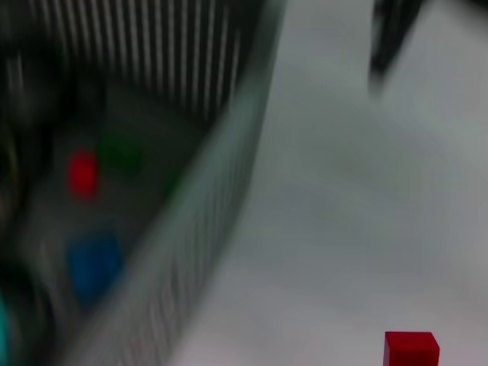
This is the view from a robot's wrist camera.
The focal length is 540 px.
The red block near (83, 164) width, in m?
0.021m
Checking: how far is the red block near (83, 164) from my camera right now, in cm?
37.8cm
